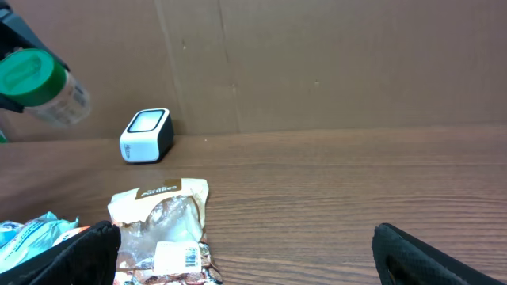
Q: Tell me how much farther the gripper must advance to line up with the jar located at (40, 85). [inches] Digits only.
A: 8.5
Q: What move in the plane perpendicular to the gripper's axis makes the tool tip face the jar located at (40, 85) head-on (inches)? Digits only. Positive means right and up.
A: [-9.5, +0.3]
